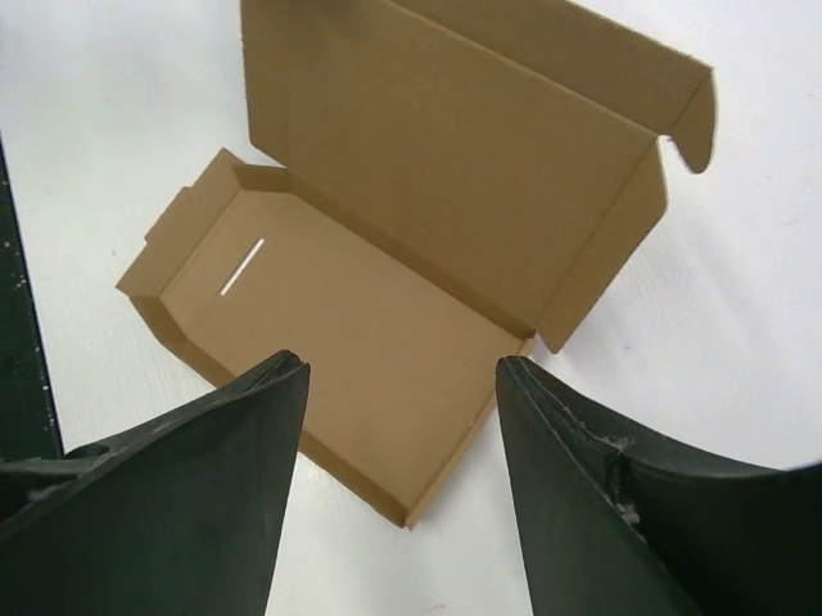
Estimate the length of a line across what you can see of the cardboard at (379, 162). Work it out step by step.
Real size: about 24.3 cm
Opposite edges: (245, 58), (580, 317)
Size in the image = sqrt((580 - 245)^2 + (317 - 58)^2) = 423 px
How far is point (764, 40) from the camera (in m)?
0.344
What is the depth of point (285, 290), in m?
0.355
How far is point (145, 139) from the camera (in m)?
0.392
